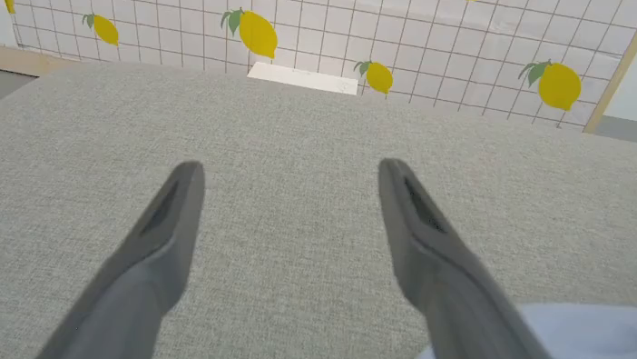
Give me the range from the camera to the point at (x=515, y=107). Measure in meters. 0.891
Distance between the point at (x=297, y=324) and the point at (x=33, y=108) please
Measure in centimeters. 26.6
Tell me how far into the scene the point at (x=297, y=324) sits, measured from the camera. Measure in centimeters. 19.9
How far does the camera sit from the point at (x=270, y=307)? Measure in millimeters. 204
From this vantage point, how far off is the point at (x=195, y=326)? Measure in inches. 7.5
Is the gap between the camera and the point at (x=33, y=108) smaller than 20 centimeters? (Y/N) N.
